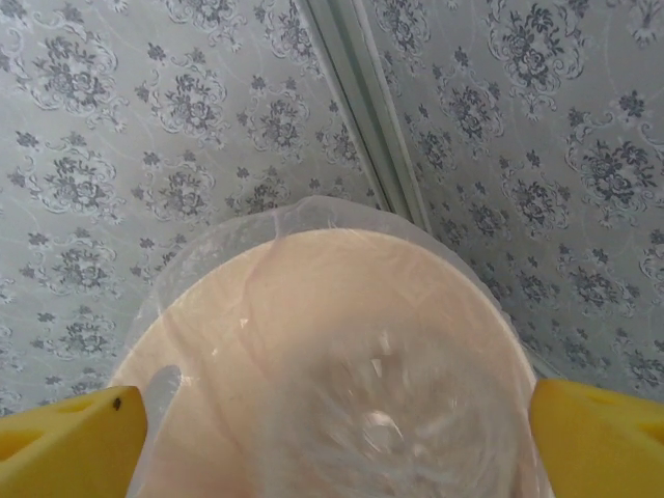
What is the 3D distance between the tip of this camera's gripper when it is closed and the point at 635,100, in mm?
204

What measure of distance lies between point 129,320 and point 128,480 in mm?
384

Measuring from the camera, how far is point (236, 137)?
0.380m

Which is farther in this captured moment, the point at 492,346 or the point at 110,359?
the point at 110,359

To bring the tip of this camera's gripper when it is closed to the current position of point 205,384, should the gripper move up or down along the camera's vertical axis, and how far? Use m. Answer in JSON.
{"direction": "down", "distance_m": 0.074}

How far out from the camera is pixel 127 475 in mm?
87

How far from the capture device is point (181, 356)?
11.98 inches

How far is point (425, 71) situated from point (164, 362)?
0.298 metres

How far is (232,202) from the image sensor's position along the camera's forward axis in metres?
0.417

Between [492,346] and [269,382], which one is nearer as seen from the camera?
[492,346]

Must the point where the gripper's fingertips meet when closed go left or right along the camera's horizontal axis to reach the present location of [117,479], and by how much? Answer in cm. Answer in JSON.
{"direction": "left", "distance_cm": 4.6}

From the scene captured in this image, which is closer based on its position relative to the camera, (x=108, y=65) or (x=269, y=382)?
(x=108, y=65)

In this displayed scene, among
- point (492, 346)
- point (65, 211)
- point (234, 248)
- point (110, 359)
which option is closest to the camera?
point (492, 346)

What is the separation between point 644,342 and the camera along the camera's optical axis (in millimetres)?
312

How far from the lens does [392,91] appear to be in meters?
0.383

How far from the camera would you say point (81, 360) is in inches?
16.77

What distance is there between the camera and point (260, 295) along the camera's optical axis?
32.1cm

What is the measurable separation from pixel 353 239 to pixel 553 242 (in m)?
0.175

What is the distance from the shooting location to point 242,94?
36.1cm

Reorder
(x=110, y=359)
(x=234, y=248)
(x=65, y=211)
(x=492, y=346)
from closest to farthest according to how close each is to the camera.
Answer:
(x=492, y=346) < (x=234, y=248) < (x=65, y=211) < (x=110, y=359)

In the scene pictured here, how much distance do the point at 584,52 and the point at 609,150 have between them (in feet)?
0.190

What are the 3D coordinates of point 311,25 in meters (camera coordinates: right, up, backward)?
(-0.019, 0.198, -0.355)

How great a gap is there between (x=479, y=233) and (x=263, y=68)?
0.272 m

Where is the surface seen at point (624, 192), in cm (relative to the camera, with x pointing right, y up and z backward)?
(16.9, 3.3, -23.4)

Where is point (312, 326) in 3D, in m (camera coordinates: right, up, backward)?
(-0.018, -0.068, -0.361)

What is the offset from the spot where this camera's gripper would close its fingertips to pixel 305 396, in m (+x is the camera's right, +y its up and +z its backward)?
(-0.030, -0.116, -0.323)
